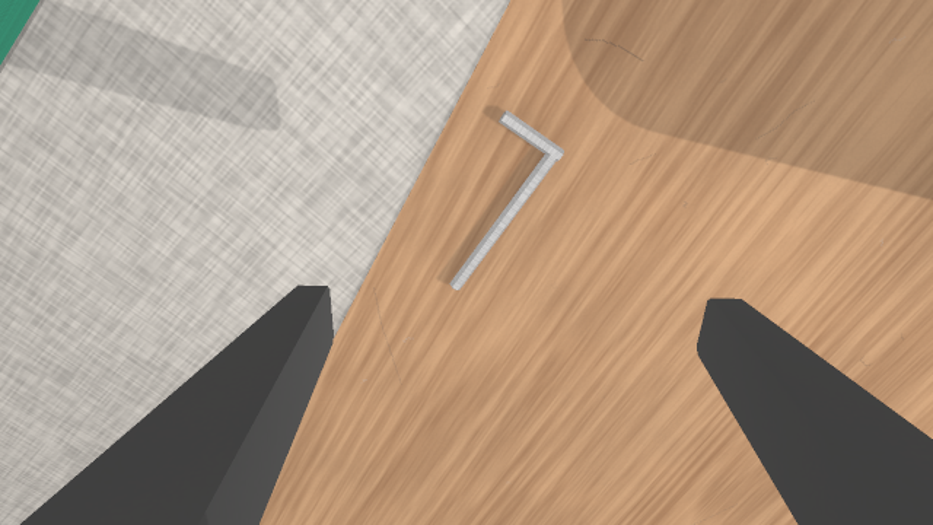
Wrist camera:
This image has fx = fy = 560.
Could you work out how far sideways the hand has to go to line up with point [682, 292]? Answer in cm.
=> Approximately 6.2 cm right.
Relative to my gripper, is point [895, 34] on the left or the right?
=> Right, no doubt.
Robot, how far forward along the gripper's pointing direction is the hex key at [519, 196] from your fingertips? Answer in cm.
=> Around 6.4 cm to go.
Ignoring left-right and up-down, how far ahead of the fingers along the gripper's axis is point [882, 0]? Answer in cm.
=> Estimated 7.1 cm.
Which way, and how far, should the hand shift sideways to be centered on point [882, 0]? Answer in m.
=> Something like 0.102 m right.
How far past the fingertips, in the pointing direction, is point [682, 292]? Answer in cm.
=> Approx. 6.9 cm.
